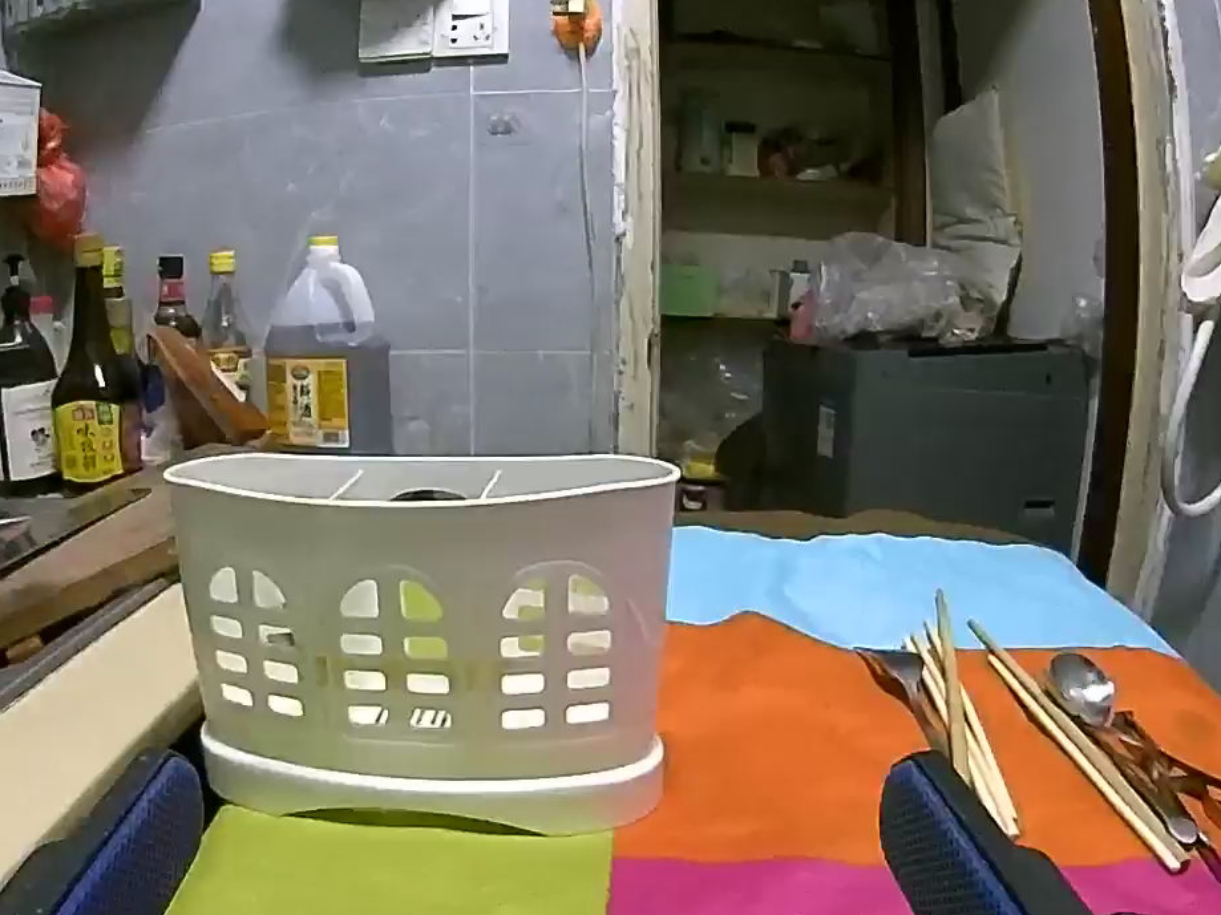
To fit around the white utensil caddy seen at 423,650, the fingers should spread 173 mm.
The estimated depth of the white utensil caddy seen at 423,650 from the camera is 268 mm.
